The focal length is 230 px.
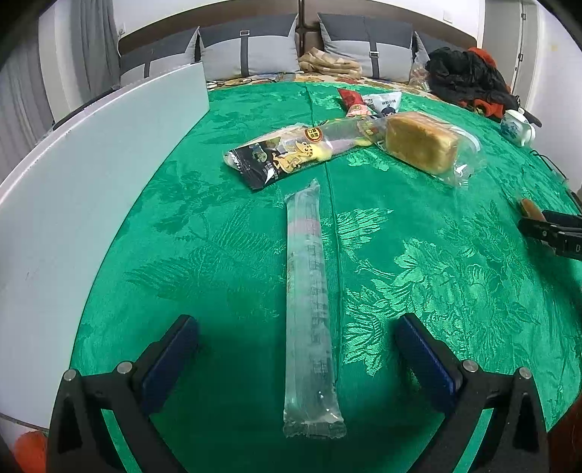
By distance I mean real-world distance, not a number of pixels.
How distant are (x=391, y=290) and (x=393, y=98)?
0.284 metres

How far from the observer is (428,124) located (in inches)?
7.16

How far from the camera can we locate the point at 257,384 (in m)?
0.090

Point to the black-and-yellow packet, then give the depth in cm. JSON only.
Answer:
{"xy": [277, 157], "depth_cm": 18.6}

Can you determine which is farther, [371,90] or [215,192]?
[371,90]

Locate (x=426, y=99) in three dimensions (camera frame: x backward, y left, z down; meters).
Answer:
(-0.467, -0.361, -0.377)

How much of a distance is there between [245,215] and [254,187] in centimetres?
2.9

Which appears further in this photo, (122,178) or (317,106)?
(317,106)

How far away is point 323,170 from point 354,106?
16.5 centimetres

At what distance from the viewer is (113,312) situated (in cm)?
11.2

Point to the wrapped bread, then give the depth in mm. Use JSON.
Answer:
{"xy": [422, 147], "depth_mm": 186}

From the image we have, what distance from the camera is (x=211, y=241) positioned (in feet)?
0.487

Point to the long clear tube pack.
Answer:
(309, 304)

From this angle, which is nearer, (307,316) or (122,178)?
(307,316)

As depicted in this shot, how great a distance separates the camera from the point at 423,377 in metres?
0.068

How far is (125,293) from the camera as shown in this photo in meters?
0.122

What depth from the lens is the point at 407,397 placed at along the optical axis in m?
0.080

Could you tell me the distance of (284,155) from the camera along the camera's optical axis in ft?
0.619

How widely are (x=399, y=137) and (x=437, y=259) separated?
0.135 metres

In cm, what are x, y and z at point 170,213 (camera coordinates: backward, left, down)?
(-17.1, 9.8, -2.0)
